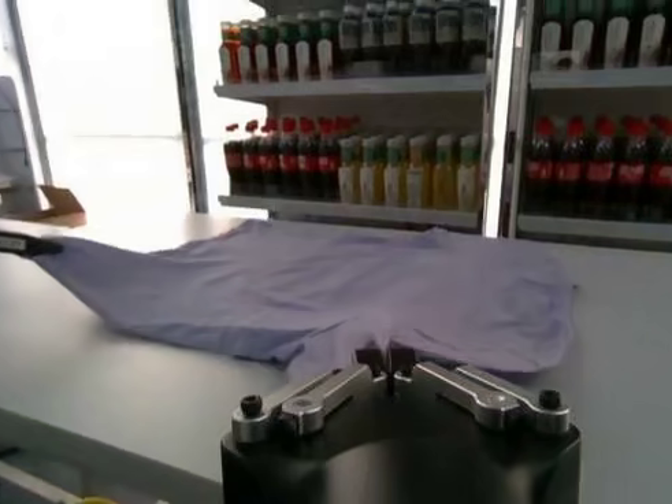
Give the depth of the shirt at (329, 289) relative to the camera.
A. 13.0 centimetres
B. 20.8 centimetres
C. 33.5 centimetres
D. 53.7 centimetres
D

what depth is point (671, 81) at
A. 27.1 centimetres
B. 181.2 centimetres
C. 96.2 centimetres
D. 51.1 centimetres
C

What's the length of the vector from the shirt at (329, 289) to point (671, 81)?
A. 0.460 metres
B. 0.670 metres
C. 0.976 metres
C

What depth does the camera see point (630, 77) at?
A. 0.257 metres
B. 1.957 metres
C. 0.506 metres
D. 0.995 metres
D

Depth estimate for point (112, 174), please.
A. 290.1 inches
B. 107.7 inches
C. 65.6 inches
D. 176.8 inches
B

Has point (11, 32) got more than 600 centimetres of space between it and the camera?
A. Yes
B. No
B

